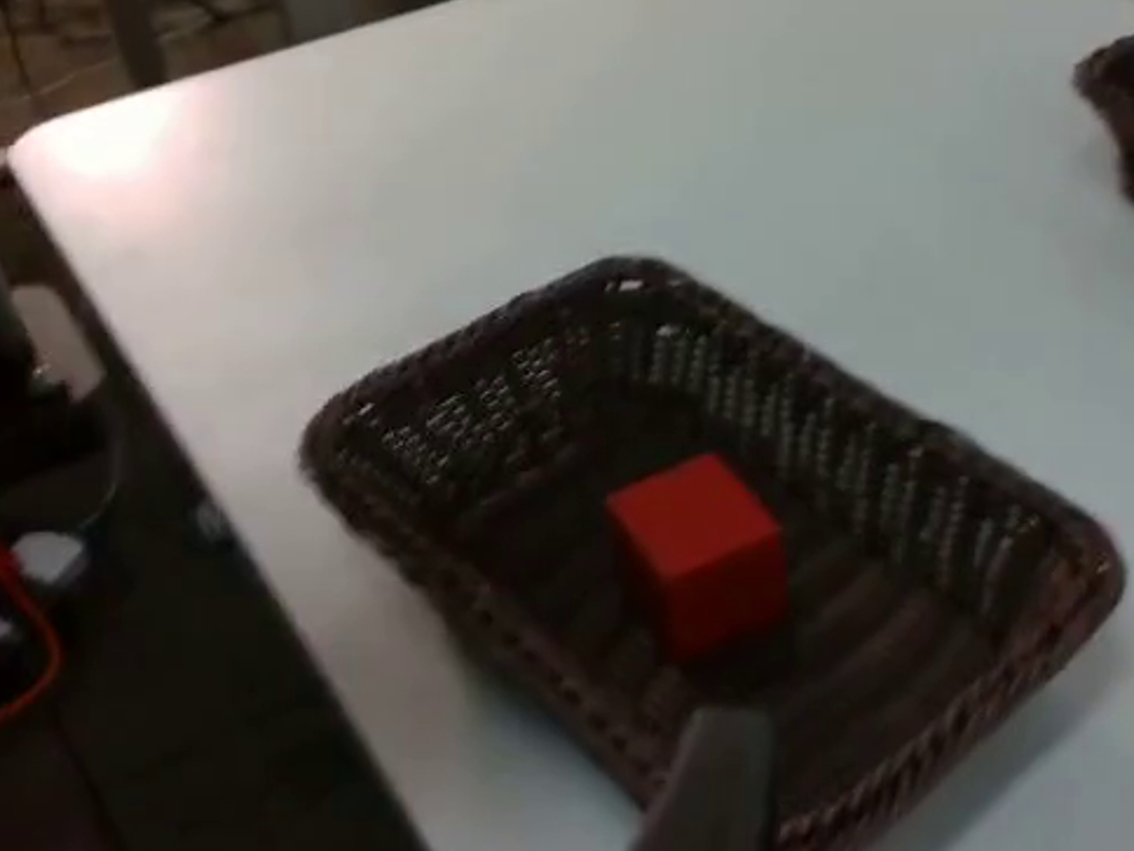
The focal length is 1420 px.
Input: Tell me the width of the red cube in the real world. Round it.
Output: 5cm
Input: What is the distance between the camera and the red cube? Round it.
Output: 52cm
